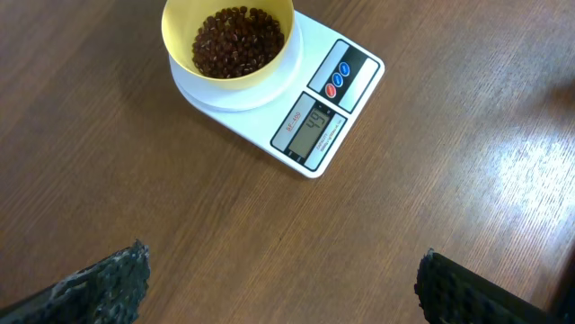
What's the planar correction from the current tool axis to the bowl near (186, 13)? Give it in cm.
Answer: 9.9 to the left, 7.9 up
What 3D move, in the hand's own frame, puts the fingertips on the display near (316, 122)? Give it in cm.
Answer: 3.0 to the right, 2.4 down, 22.1 forward
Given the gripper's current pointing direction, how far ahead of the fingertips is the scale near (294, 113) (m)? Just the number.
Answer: 0.225
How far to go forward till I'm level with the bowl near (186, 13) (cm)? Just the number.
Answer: 24.6
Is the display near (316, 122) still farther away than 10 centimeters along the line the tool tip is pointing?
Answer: yes
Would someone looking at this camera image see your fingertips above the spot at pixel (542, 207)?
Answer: no
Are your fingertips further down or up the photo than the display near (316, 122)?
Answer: down
